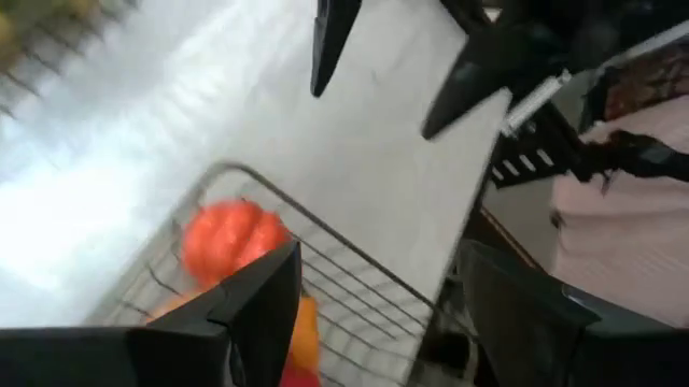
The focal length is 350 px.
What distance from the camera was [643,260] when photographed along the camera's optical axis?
1650 millimetres

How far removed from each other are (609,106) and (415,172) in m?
2.895

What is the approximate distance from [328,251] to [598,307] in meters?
0.359

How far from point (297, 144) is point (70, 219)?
229mm

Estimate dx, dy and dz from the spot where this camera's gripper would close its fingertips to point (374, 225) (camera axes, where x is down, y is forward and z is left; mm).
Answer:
(18, 345, -24)

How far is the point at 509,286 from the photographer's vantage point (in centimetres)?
7.7

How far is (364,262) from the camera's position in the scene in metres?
0.438

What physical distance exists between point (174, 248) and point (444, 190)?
1.249ft

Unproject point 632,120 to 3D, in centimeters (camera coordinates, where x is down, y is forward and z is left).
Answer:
(-52.3, 236.5, -195.0)

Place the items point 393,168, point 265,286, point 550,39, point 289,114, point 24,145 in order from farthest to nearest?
point 393,168, point 289,114, point 24,145, point 550,39, point 265,286

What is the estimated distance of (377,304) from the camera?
437mm

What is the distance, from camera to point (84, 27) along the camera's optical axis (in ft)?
1.044

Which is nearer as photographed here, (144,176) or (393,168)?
(144,176)

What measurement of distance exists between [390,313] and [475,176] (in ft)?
0.926

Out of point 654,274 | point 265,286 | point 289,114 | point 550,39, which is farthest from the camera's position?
point 654,274

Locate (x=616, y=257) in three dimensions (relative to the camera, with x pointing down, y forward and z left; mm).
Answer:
(307, 1751, -1361)

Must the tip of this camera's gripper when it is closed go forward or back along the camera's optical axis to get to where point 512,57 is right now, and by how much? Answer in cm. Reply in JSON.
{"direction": "forward", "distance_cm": 6.3}

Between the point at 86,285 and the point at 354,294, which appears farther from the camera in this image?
the point at 354,294

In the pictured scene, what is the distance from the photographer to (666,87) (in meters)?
2.355

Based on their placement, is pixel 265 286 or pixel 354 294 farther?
pixel 354 294

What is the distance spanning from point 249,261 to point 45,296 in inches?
6.91

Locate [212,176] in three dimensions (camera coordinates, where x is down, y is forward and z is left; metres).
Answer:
(-0.021, 0.356, 0.139)

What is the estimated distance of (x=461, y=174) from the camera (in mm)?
569

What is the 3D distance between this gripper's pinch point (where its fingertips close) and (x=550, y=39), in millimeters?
140

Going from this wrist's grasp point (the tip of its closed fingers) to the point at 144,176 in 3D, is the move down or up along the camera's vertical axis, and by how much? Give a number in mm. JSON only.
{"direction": "up", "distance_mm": 38}

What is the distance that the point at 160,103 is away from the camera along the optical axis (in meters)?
0.341

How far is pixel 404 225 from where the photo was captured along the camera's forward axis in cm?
48.2
